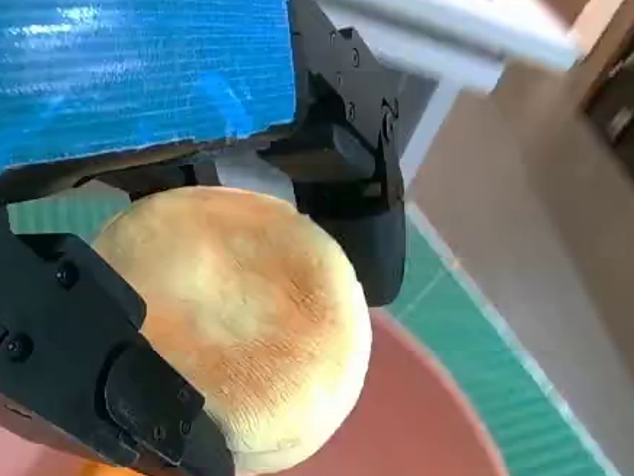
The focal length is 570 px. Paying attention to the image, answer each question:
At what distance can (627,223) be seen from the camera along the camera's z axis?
2297 mm

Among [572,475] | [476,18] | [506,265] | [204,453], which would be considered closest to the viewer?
[204,453]

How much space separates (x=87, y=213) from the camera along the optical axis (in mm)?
372

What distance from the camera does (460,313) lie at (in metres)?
0.418

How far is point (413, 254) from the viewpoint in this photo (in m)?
0.455

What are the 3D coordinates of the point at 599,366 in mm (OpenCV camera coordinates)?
(774, 350, 1595)

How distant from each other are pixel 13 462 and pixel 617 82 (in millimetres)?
3082

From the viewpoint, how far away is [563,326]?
5.499ft

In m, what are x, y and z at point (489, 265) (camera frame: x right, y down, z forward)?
(0.530, 0.084, 1.779)

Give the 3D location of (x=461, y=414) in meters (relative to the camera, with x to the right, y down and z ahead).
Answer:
(0.055, 0.067, 0.222)

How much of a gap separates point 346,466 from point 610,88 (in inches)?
118.72

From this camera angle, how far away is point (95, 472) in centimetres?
20.1

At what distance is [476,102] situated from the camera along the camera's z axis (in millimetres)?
2755

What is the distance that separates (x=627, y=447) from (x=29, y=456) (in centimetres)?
153.7

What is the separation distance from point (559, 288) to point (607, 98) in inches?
56.62

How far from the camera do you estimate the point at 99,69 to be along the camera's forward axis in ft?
0.200

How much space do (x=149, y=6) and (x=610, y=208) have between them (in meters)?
2.590

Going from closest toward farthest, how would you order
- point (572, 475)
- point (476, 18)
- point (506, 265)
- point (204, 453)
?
point (204, 453), point (572, 475), point (476, 18), point (506, 265)

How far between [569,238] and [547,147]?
2.363ft

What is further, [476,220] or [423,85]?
[476,220]

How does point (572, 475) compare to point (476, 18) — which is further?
point (476, 18)

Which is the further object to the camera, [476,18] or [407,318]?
[476,18]

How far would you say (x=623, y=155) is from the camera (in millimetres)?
2598
